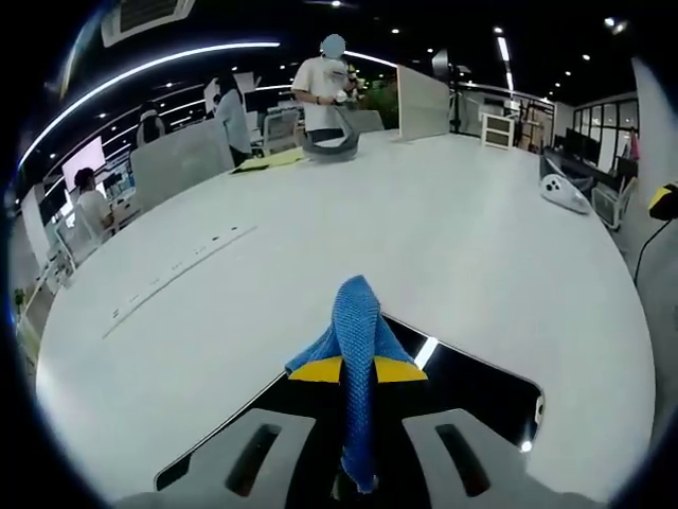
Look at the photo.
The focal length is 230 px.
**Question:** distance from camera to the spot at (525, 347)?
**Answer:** 4.8 in

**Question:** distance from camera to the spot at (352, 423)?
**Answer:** 3.2 in

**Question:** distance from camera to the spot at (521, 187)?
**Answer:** 15.7 in

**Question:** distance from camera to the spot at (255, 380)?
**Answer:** 4.9 in

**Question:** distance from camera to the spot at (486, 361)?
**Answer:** 4.8 in

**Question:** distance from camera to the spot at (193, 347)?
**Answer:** 5.6 in

